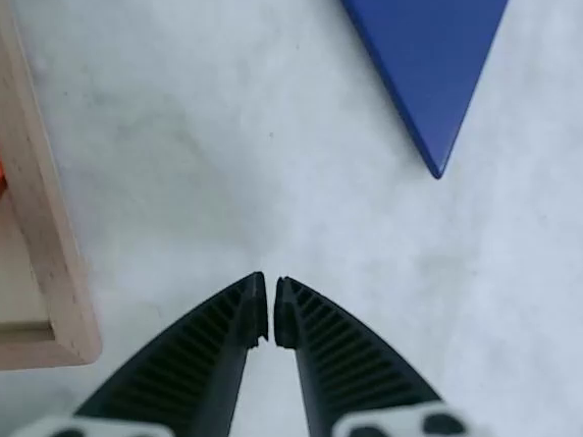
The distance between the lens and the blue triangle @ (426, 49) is 4.4 inches.
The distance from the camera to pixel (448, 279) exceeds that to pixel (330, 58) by 0.8 inches.
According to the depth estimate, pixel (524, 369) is 5.8 inches from the camera.
